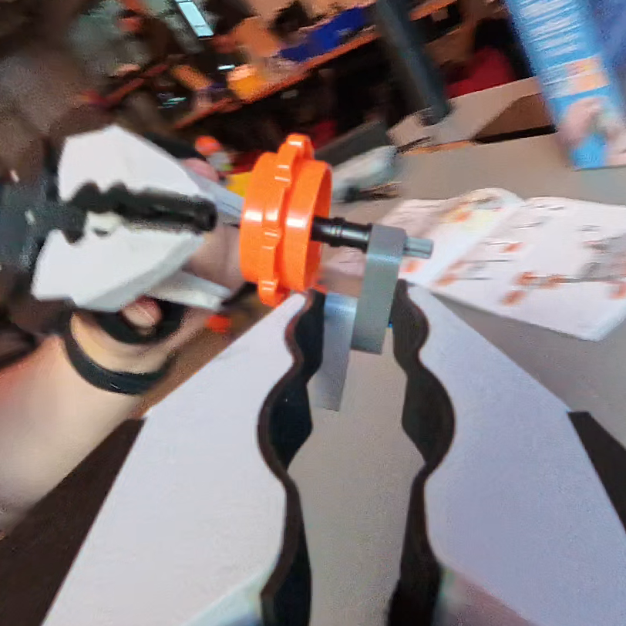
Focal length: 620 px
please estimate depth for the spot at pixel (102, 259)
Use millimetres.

About 208 millimetres

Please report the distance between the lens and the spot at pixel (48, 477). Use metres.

About 0.419 metres

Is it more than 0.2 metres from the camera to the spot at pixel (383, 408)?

Yes

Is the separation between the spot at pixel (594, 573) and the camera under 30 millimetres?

No

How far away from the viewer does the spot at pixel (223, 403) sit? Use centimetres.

About 9.8 centimetres

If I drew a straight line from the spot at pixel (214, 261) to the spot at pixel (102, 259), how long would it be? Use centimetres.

About 8.8 centimetres

